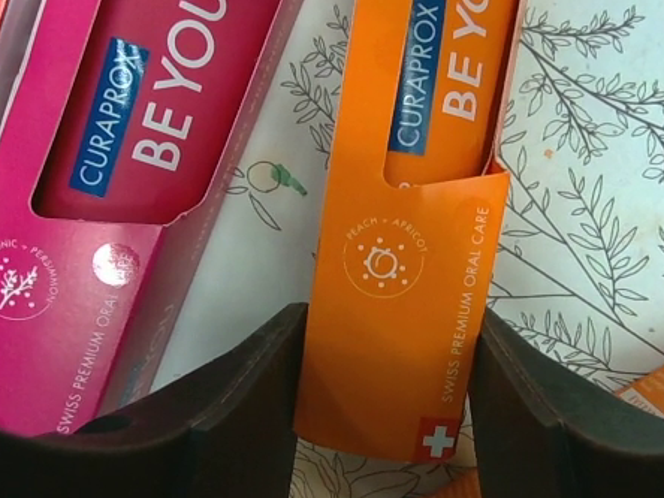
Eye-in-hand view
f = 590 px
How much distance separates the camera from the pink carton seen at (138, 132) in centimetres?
12.5 centimetres
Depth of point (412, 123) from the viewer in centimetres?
11.7 centimetres
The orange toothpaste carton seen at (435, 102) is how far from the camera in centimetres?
11.8 centimetres
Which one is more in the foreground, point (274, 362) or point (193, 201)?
point (274, 362)
